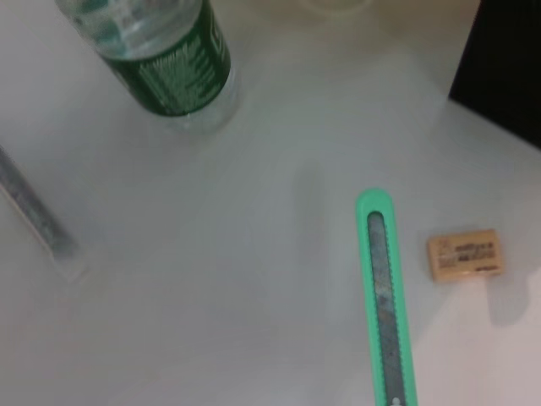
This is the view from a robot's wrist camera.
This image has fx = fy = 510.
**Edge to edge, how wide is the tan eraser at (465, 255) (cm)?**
Around 2.2 centimetres across.

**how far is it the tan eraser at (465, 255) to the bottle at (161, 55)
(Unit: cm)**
Around 17.2 centimetres.

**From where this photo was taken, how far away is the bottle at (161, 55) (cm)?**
Roughly 22.9 centimetres.

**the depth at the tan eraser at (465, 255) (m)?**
Approximately 0.253 metres.

